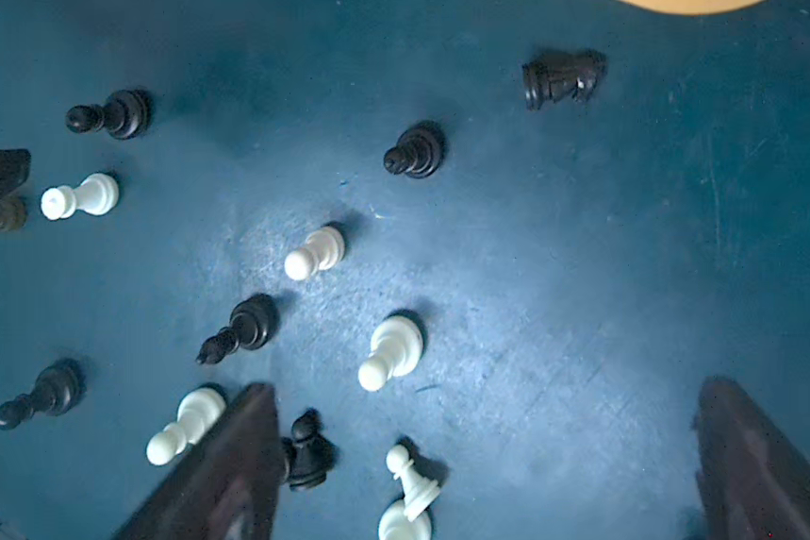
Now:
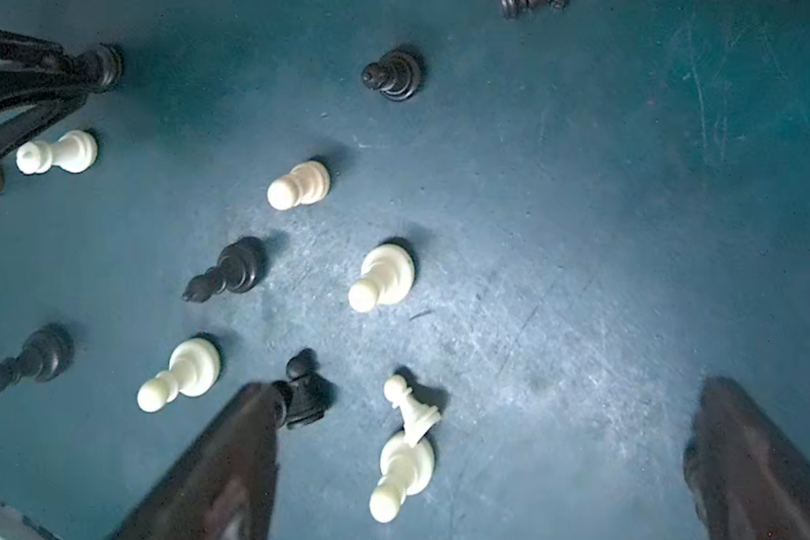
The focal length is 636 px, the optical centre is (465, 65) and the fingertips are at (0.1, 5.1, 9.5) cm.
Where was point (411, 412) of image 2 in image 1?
[412, 484]
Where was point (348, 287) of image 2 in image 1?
[356, 356]
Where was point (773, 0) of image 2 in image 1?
[795, 113]
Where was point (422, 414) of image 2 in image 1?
[423, 489]
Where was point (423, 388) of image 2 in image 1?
[425, 460]
